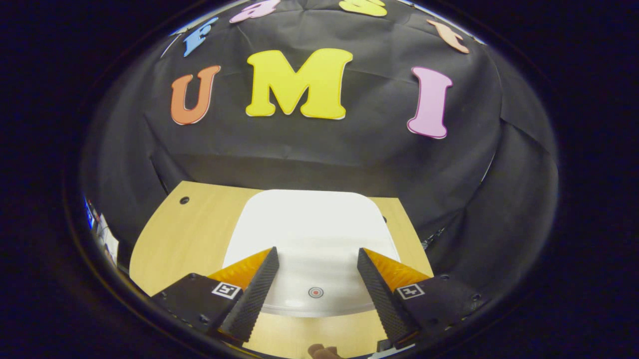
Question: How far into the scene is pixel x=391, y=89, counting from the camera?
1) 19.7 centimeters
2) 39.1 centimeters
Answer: 2

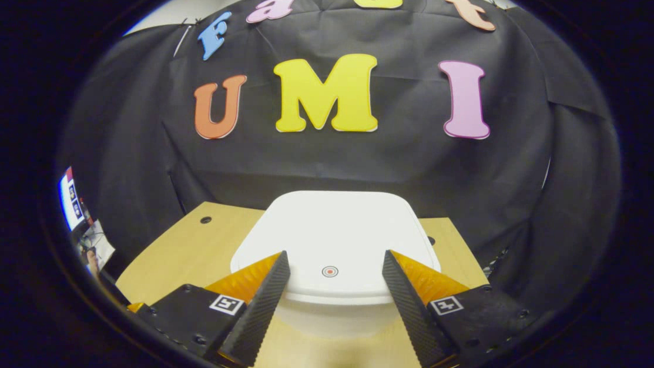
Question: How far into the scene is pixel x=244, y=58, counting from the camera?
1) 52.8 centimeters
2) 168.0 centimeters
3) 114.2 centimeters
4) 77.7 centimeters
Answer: 1

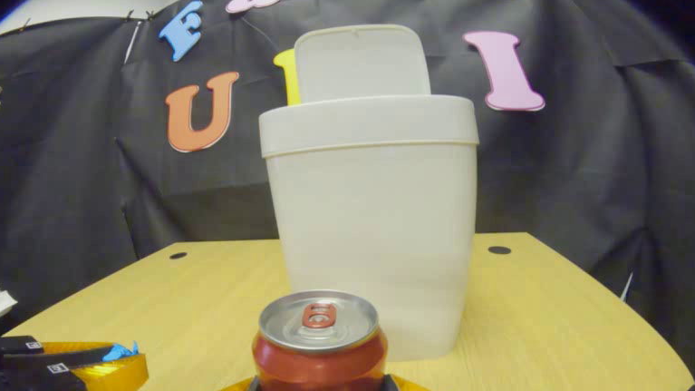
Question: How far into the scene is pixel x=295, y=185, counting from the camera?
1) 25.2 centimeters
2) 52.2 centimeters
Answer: 1

